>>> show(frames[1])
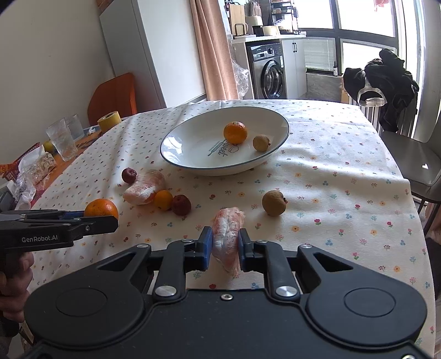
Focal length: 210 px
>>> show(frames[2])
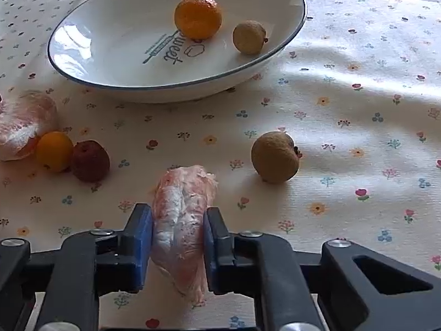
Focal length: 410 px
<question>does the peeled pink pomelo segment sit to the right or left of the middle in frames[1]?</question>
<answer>Left.</answer>
